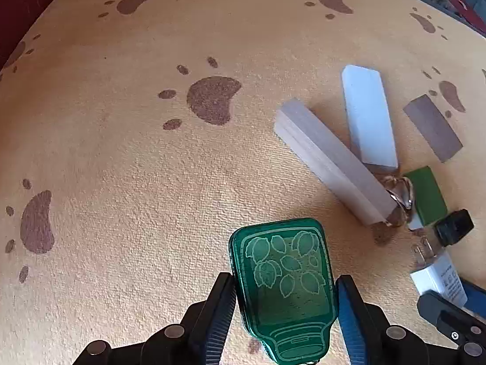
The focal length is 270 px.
Quick check: width of the green keychain tag at pixel [286, 293] (inches)? Return JSON.
Answer: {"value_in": 1.6}
Compute the depth of the green keychain tag at pixel [286, 293] in camera coordinates. In inches, please. Return JSON.
Answer: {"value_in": 4.3}
